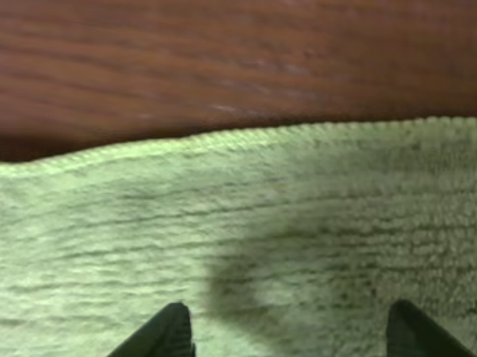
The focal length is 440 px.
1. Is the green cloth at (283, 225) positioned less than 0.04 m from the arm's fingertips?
Yes
